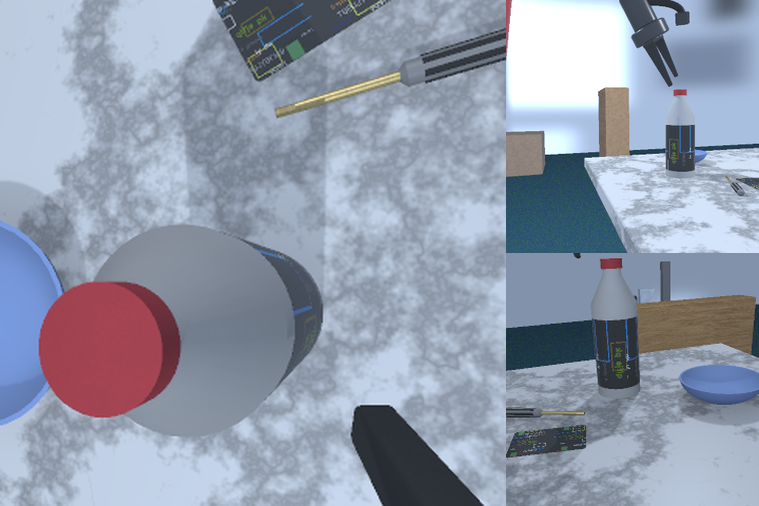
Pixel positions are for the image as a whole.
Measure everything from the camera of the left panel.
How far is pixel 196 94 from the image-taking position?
333mm

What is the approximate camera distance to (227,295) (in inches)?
6.51

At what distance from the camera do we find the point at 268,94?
0.326 metres

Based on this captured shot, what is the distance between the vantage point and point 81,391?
130 millimetres

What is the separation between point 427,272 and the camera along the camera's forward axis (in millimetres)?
308

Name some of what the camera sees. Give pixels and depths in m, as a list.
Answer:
- bottle [216,319]: 0.158 m
- screwdriver [435,65]: 0.300 m

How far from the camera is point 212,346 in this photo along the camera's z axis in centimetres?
15.6

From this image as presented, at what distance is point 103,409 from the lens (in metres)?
0.128
